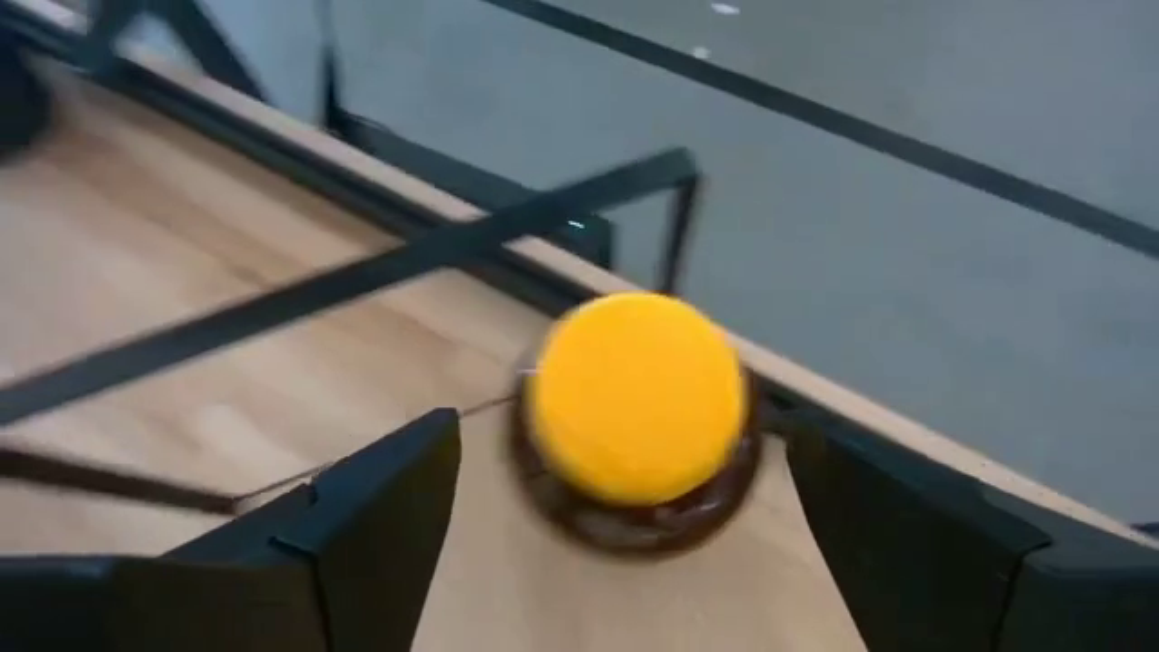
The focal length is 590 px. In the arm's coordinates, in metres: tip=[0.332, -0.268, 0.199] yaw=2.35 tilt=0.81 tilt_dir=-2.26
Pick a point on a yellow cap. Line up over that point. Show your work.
Yellow cap: pixel (632, 399)
Spot straight below the gripper: (633, 465)
Error right in the picture ≈ 0.001 m
Error up in the picture ≈ 0.016 m
Picture right, in the arm's axes = (cos(yaw), sin(yaw)) = (cos(2.35), sin(2.35)) = (-0.703, 0.711)
Picture up, in the arm's axes = (-sin(yaw), cos(yaw)) = (-0.711, -0.703)
Move = error right * picture right + error up * picture up = 0.001 * (-0.703, 0.711) + 0.016 * (-0.711, -0.703) = (-0.012, -0.011) m
Target = tip + move = (0.332, -0.268) + (-0.012, -0.011) = (0.320, -0.279) m
Length of the move = sqrt((-0.012)^2 + (-0.011)^2) = 0.016 m
Lined up before the move (within 0.02 m)? 0.016 < 0.02, so yes
